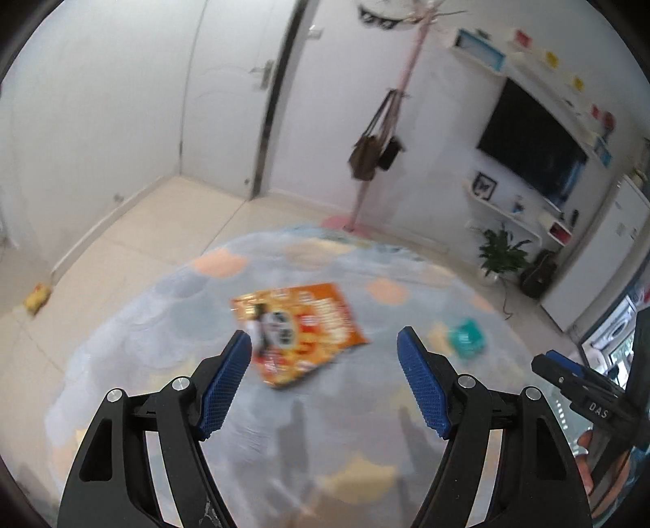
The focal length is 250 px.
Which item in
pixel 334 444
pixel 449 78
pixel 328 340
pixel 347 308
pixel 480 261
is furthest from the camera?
pixel 480 261

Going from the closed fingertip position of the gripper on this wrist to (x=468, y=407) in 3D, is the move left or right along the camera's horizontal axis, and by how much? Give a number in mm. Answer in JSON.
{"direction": "right", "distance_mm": 44}

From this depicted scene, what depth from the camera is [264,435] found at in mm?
143

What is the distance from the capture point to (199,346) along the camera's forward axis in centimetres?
17.3

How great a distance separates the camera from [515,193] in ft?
4.628

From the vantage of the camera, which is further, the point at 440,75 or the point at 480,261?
the point at 480,261

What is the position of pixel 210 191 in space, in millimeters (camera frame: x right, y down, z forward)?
(-812, -554, 1622)

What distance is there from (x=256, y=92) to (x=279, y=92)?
16.0 centimetres

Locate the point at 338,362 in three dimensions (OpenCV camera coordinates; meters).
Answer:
(0.013, 0.081, 0.208)

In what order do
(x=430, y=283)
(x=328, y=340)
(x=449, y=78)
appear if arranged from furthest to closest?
(x=449, y=78) > (x=430, y=283) > (x=328, y=340)

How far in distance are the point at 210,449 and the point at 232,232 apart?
1.383m

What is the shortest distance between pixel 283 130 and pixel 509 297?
2173mm

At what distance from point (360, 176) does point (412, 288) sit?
1061 mm

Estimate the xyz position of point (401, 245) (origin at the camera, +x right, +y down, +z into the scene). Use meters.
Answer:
(0.566, -0.164, 1.744)

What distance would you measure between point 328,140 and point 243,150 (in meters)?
0.543

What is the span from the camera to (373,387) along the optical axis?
199 millimetres

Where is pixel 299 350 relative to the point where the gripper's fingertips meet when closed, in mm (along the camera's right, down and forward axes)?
(-18, 28, 55)

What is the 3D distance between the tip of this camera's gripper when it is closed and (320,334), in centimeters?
7.8

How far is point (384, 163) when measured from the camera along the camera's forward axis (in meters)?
1.266

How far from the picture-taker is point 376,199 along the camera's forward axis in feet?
5.471

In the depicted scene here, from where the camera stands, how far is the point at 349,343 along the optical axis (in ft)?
0.704

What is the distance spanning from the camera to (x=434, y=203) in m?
1.608

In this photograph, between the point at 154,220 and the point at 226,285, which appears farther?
the point at 154,220

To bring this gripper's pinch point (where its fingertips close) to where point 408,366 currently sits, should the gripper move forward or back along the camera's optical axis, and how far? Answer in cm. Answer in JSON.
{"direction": "back", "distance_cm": 3.3}

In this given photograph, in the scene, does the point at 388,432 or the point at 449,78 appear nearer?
the point at 388,432

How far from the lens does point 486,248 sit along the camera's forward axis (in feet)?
5.055

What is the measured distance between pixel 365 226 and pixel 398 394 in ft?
5.483
